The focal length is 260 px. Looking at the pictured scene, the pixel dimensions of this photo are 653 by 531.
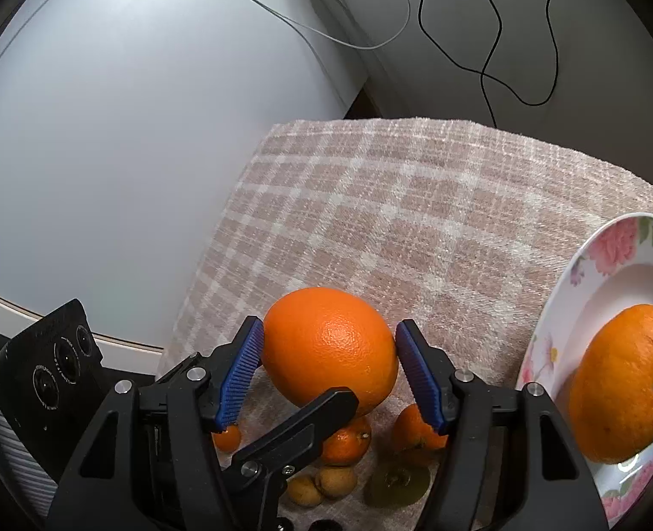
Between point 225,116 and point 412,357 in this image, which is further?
point 225,116

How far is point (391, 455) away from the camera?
5.01 inches

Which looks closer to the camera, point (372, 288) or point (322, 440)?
point (322, 440)

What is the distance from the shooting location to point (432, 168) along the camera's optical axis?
172mm

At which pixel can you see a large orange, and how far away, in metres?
[332,345], 0.105 metres

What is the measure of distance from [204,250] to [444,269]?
26.4cm

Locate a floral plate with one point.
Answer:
[581, 294]

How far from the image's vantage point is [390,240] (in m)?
0.175

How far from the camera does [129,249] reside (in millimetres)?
242

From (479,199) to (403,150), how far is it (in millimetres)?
75

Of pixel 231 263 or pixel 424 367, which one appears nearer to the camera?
pixel 424 367

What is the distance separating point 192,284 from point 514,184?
33.2cm

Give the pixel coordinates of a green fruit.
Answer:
(395,483)

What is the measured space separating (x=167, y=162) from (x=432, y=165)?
10.85 inches

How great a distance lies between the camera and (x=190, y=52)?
20.3 centimetres

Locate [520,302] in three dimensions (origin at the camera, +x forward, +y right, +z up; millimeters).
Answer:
(119, 110, -22)

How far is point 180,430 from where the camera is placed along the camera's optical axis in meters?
0.050

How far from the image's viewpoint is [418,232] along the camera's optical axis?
165mm

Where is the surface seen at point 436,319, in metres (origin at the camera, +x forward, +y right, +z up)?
(0.143, 0.065, -0.032)

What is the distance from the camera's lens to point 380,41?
1.098 ft
